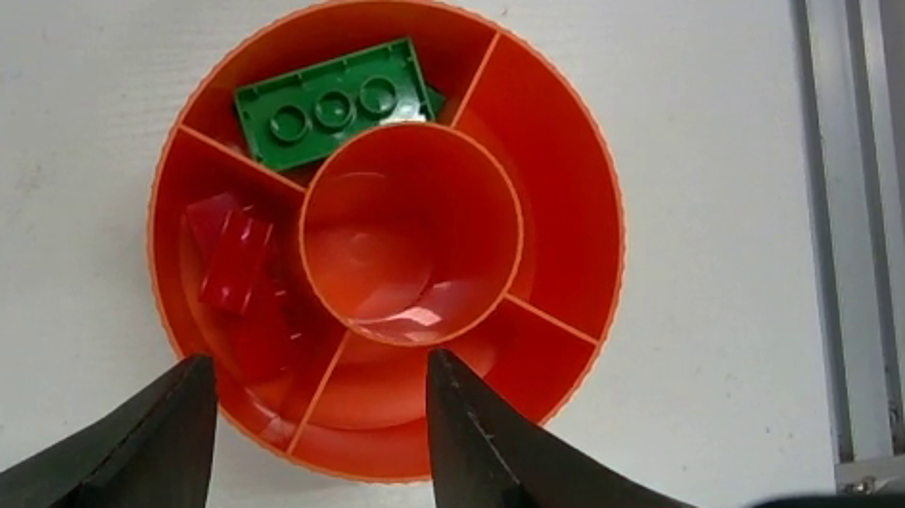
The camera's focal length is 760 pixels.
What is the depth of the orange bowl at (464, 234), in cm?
23.4
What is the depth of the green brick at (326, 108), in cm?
26.0
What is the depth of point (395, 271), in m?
0.301
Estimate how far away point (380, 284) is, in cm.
30.1
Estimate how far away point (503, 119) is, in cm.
26.3
